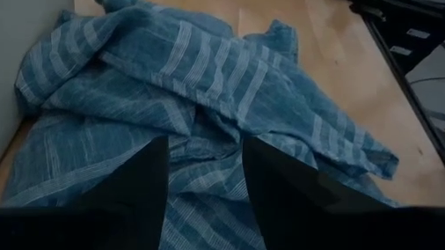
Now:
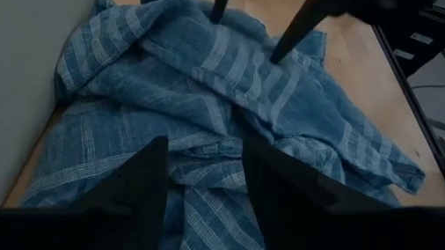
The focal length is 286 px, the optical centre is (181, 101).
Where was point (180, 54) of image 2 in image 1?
[138, 62]
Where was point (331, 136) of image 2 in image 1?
[301, 130]
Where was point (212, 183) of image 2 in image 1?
[180, 188]
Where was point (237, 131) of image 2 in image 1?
[204, 132]
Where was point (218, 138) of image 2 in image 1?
[182, 140]
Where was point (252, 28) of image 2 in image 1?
[217, 30]
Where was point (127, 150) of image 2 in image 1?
[92, 162]
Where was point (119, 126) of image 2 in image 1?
[83, 139]
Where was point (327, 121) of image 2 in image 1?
[296, 116]
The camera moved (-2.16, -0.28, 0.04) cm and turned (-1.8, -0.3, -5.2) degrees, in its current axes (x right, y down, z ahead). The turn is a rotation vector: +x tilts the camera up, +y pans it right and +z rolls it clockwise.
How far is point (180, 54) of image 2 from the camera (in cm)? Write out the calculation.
In image 1: (138, 62)
Lens distortion: small
With the camera's turn undone = (138, 62) rotated by (1.8, 0.3, 5.2) degrees = (143, 49)
Parallax in x = 143 - 180 = -37 px
Pixels from centre = 143 - 181 = -38 px
Depth = (focal length · move right - pixels from centre · move ahead) / parallax = (286 · (-2.16) - (-38) · 0.04) / (-37) = (-617.76 - (-1.52)) / (-37) = -616.24 / (-37) = 16.7 cm
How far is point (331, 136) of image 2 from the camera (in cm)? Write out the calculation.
In image 1: (301, 130)
Lens distortion: small
With the camera's turn undone = (301, 130) rotated by (1.8, 0.3, 5.2) degrees = (300, 132)
Parallax in x = 300 - 331 = -31 px
Pixels from centre = 300 - 181 = 119 px
Depth = (focal length · move right - pixels from centre · move ahead) / parallax = (286 · (-2.16) - 119 · 0.04) / (-31) = (-617.76 - 4.76) / (-31) = -622.52 / (-31) = 20.1 cm
